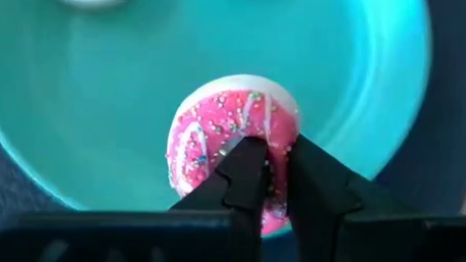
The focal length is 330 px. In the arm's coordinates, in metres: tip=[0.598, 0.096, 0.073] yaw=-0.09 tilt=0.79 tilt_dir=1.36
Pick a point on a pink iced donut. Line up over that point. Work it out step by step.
Pink iced donut: at (226, 133)
Going straight down, the gripper lands at: (279, 146)
Error right in the image ≈ -0.018 m
Error up in the image ≈ -0.001 m
Image right, in the arm's axes = (cos(yaw), sin(yaw)) = (cos(-0.09), sin(-0.09)) = (0.996, -0.090)
Image up, in the arm's axes = (-sin(yaw), cos(yaw)) = (0.090, 0.996)
Move = error right * image right + error up * image up = -0.018 * (0.996, -0.090) + (-0.001) * (0.090, 0.996) = (-0.018, 0.001) m
Goal = tip + move = (0.598, 0.096) + (-0.018, 0.001) = (0.580, 0.097) m
Length of the move = sqrt((-0.018)^2 + 0.001^2) = 0.018 m
Lined up before moving (within 0.02 m)? 0.018 < 0.02, so yes
